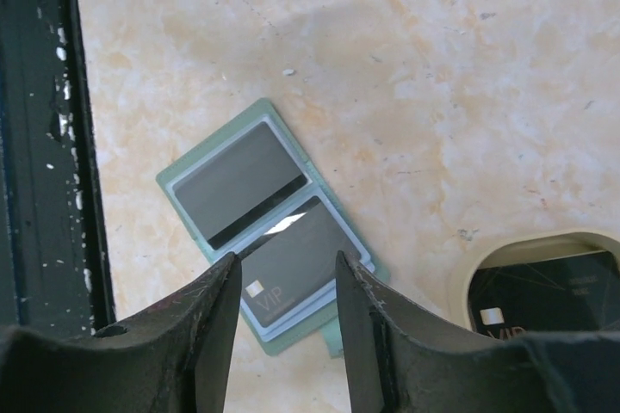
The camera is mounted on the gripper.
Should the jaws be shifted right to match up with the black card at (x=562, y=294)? yes
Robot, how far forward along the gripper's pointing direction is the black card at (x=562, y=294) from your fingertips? 19 millimetres
